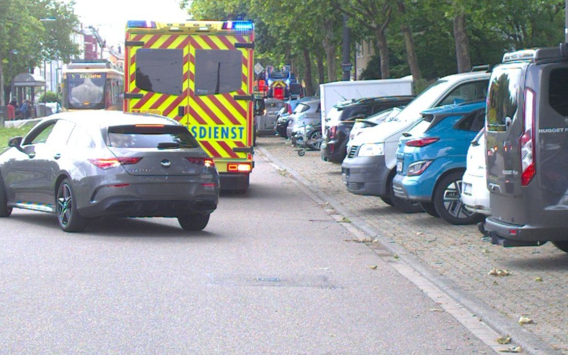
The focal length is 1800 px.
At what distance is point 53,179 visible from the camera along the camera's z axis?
22.6m

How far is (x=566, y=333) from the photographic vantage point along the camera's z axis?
480 inches

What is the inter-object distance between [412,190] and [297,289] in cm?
815

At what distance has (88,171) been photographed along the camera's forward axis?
21.4 m

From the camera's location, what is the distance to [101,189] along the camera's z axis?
2095 centimetres

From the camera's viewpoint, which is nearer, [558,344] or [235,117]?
[558,344]

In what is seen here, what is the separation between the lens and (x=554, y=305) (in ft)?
45.8

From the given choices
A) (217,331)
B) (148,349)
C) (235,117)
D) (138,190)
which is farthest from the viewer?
(235,117)

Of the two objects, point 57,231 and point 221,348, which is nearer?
point 221,348

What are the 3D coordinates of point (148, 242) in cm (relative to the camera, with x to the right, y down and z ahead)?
(-151, 72, 2001)

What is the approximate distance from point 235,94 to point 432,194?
7.74m

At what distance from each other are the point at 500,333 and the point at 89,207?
31.3 ft

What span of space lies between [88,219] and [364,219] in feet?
15.9

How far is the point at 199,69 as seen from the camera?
97.7 feet

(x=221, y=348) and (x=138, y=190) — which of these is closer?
(x=221, y=348)

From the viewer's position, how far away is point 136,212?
21333 mm

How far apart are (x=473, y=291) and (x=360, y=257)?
11.8 ft

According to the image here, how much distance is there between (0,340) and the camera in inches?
458

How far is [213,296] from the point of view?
1449 centimetres

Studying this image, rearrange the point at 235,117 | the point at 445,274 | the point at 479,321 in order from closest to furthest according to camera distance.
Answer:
the point at 479,321 → the point at 445,274 → the point at 235,117

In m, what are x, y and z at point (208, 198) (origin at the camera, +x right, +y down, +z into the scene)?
(-0.88, 0.24, 21.07)

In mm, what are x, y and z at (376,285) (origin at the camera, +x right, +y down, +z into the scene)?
(808, 940, 15761)

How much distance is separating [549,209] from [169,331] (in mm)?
5129
